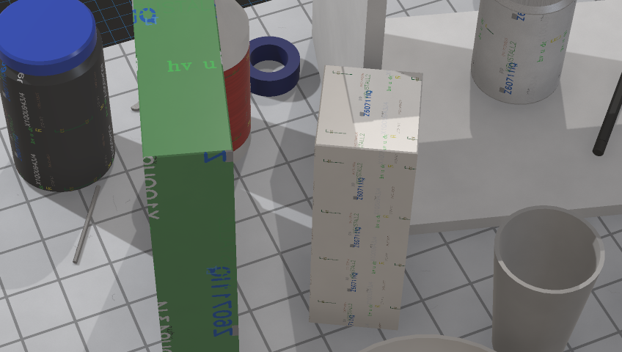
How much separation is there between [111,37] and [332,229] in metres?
1.575

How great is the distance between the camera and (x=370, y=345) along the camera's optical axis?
1.102 m

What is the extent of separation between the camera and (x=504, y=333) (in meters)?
1.062

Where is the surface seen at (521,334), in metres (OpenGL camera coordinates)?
(0.145, -0.109, -1.047)

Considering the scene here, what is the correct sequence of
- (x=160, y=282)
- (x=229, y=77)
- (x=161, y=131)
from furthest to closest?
(x=229, y=77) > (x=160, y=282) > (x=161, y=131)

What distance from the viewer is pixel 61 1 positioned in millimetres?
1114

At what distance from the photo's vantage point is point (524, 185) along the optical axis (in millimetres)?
1184

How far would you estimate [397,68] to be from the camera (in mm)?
1262

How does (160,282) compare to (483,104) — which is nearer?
(160,282)

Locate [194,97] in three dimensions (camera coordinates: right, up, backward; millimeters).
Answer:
(-67, 45, -881)

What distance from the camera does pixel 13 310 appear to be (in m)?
1.115

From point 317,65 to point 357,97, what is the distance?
11.67 inches

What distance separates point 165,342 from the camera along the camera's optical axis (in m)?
0.996

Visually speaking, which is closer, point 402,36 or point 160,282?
point 160,282

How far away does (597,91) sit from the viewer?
49.20 inches

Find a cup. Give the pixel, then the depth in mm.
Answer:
[546,263], 1076 mm

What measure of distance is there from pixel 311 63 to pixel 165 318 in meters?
0.371

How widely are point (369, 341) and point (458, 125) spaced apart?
214 mm
